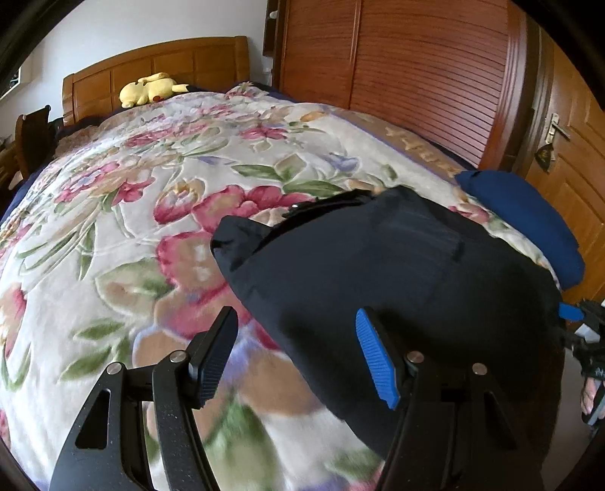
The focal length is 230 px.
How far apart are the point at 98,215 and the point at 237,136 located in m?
0.387

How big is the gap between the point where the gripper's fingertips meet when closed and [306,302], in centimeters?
1.3

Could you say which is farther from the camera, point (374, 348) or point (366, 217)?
point (366, 217)

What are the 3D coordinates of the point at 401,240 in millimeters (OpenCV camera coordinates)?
(72, -8, 148)

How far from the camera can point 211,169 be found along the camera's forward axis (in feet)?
1.278

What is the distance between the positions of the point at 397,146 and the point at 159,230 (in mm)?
529

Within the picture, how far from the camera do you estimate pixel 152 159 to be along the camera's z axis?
442 millimetres

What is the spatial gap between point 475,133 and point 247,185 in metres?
0.679

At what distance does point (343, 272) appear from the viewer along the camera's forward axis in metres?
0.144

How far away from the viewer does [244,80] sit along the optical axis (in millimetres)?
1306

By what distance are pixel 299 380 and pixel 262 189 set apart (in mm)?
278

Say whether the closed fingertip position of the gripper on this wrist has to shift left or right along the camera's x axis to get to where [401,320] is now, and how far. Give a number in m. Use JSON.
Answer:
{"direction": "right", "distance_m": 0.059}

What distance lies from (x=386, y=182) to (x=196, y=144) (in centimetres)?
45.0

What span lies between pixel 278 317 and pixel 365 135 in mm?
533

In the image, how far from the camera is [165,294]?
0.199 m

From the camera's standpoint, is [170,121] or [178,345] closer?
[178,345]

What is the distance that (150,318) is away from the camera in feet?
0.582

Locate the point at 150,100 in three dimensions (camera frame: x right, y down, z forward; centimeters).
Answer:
(-84.4, -89.0, 93.5)

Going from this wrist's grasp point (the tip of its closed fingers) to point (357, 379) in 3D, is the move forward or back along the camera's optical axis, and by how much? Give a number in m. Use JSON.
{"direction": "back", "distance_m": 0.022}

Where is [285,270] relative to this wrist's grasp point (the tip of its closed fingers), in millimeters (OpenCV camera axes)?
(-7, -22, 28)

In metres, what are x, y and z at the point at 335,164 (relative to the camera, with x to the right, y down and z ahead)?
(0.079, -0.174, 0.433)

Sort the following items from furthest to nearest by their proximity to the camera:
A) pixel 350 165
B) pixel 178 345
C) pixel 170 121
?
pixel 170 121 → pixel 350 165 → pixel 178 345

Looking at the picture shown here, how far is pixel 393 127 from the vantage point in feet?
1.796

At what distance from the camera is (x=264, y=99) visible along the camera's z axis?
0.997m

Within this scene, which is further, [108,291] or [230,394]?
[108,291]

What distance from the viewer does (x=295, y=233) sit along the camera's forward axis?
17.3 centimetres

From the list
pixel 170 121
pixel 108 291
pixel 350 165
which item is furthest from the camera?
pixel 170 121
